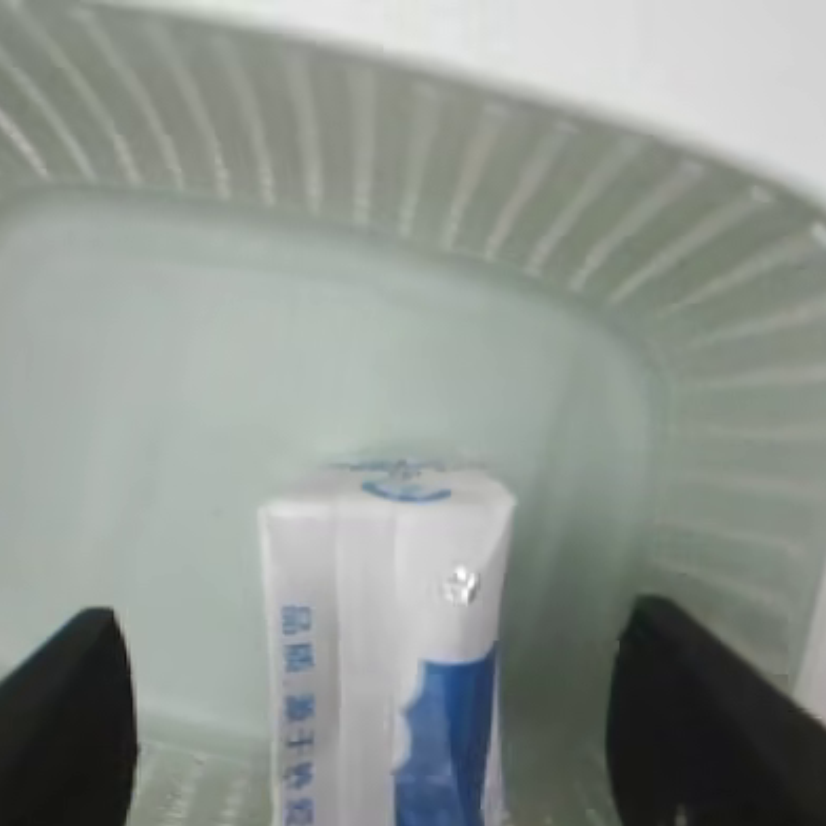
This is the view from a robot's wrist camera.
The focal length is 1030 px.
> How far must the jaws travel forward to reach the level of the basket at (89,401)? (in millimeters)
135 millimeters
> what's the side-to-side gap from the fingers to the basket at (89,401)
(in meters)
0.067 meters to the left
